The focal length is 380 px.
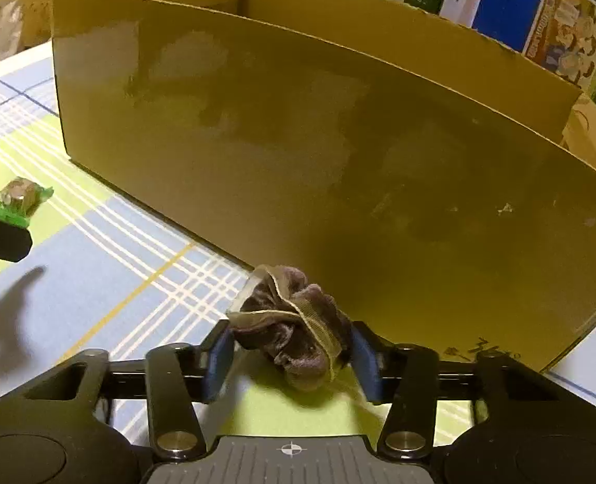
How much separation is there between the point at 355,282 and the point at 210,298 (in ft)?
0.245

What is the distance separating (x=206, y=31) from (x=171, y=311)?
130mm

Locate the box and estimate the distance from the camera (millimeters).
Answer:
(343, 167), 144 millimeters

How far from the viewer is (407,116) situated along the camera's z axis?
0.396ft

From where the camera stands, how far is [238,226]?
193mm

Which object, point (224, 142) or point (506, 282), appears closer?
point (506, 282)

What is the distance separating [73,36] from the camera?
0.173 metres

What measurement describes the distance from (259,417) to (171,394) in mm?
94

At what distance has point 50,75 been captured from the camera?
0.344 meters

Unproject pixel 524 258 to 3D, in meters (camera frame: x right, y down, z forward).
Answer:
(0.085, 0.006, 0.128)

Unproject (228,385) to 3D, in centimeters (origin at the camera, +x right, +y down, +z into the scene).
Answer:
(-3.1, 6.4, 16.2)

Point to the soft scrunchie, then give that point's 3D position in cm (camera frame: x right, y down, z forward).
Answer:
(292, 334), at (-0.2, 3.2, 13.1)

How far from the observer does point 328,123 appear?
136mm

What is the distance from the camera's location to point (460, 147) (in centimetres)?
11.8

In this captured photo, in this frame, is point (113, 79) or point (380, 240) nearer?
point (380, 240)

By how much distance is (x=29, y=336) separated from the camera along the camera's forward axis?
15.0cm

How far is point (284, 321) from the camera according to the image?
12.9 centimetres

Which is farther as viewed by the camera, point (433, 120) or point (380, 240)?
point (380, 240)

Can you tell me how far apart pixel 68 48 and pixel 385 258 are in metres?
0.213
